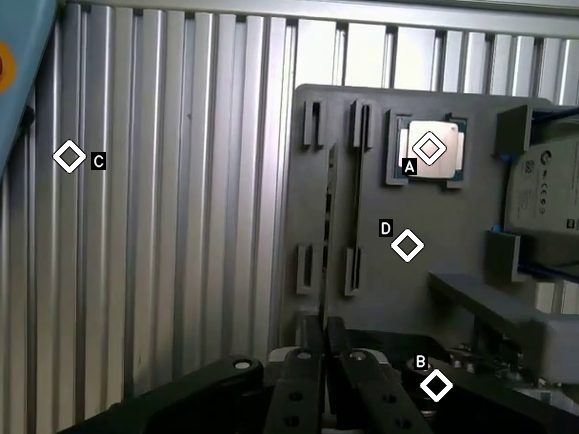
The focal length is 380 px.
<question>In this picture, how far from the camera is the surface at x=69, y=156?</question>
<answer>The camera sees the surface at x=69, y=156 at a depth of 29.6 centimetres.</answer>
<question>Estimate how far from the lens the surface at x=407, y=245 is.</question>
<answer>Seen from the camera, the surface at x=407, y=245 lies at a depth of 30.2 centimetres.</answer>
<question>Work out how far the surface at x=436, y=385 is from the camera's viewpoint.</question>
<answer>From the lens, the surface at x=436, y=385 is about 9.5 centimetres away.</answer>
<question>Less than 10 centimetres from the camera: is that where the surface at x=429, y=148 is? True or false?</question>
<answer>false</answer>
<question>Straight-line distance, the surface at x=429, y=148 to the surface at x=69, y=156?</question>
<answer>The vector from the surface at x=429, y=148 to the surface at x=69, y=156 has a length of 28.1 centimetres.</answer>
